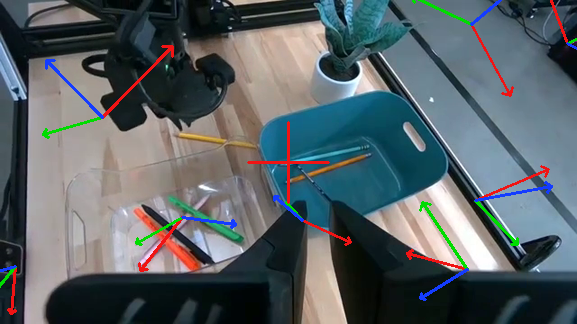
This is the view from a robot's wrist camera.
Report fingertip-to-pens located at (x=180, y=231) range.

It measures 412 millimeters.

